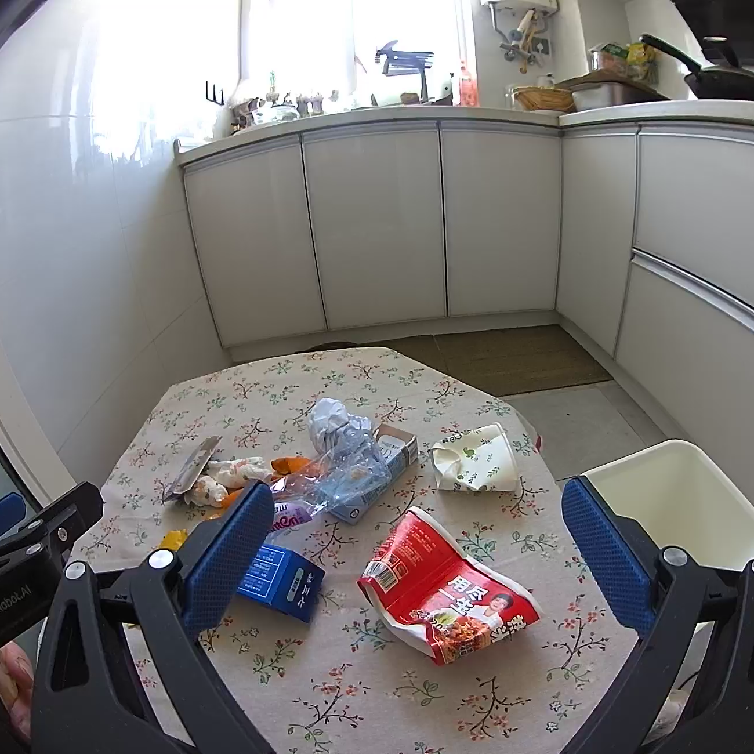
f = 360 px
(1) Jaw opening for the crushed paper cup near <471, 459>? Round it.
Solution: 8cm
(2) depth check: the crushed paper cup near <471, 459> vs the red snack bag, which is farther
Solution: the crushed paper cup
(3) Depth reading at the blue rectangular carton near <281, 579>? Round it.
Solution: 24cm
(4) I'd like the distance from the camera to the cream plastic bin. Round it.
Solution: 38cm
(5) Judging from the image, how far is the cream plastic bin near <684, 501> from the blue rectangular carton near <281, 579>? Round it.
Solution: 50cm
